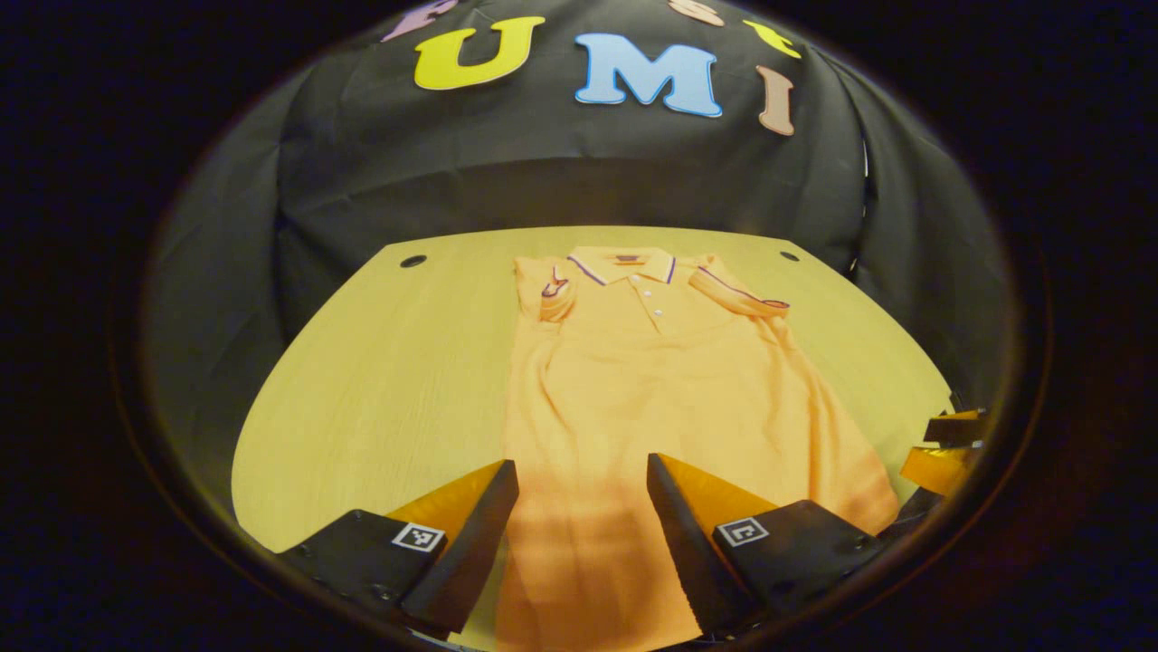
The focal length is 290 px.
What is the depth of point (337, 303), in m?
0.376
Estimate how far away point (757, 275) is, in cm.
45.7
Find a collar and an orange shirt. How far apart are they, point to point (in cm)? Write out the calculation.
Collar: at (593, 259), depth ≈ 46.3 cm
Orange shirt: at (661, 368), depth ≈ 27.3 cm
Offset across the image ≈ 18.6 cm
Depth offset = 46.3 - 27.3 = 19.0 cm
Total distance = √(offset across the image² + depth offset²) = √(18.6² + 19.0²) = 26.6 cm
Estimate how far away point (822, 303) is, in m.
0.388
